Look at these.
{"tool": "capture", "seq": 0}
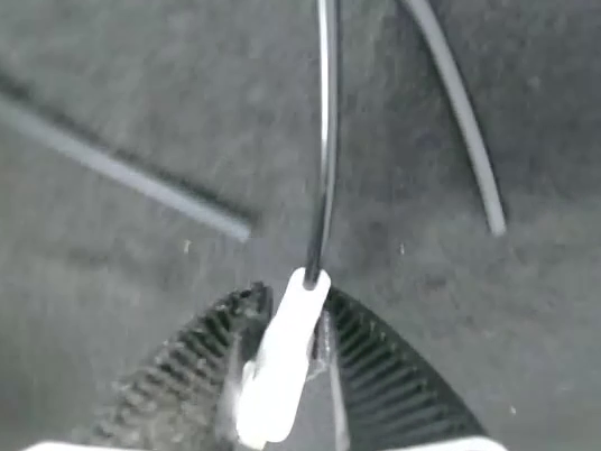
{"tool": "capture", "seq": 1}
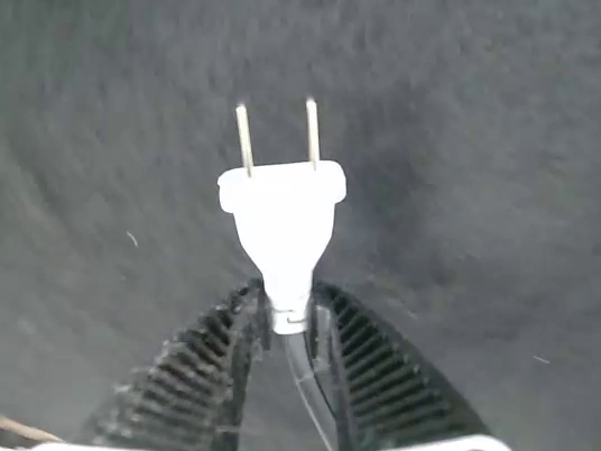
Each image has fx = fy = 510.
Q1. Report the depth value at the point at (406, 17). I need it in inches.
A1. 4.5 inches

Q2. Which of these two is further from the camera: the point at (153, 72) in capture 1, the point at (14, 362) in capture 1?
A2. the point at (14, 362) in capture 1

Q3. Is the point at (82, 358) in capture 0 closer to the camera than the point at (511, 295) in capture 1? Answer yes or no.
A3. no

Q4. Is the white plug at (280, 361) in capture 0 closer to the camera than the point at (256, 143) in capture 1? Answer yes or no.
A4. yes

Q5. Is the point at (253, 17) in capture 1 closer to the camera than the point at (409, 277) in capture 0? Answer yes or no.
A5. yes

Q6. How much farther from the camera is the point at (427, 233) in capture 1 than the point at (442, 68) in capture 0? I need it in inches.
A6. 1.1 inches

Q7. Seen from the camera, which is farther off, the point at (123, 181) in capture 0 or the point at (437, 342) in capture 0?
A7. the point at (437, 342) in capture 0

